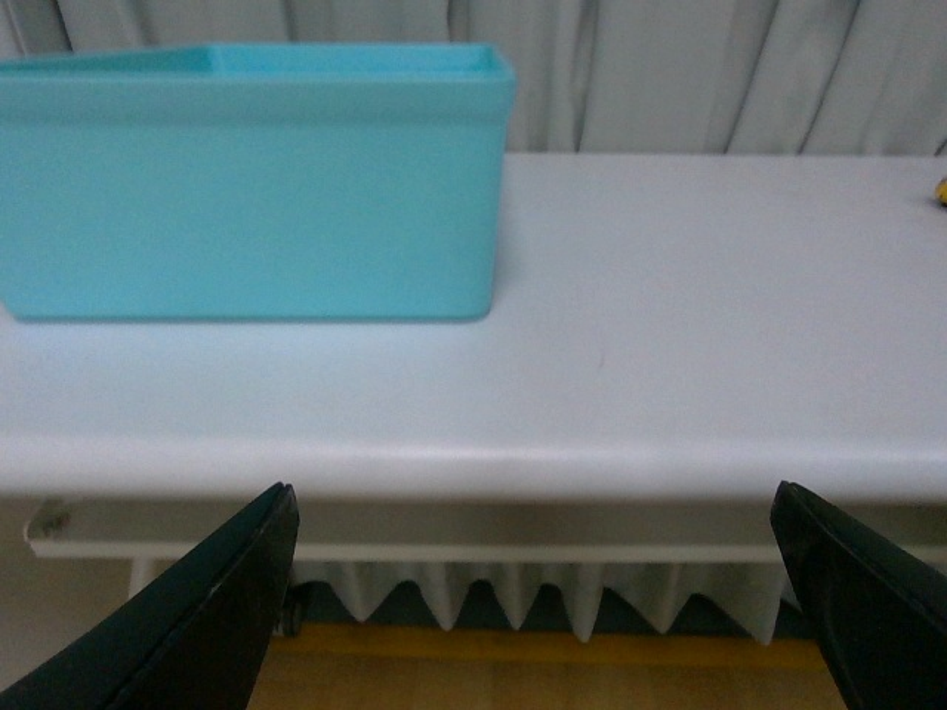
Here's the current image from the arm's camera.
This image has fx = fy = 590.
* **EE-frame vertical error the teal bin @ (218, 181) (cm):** 0.8 up
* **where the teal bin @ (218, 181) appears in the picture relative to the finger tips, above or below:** above
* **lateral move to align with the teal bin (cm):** 12.3 to the left
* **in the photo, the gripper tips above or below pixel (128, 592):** above
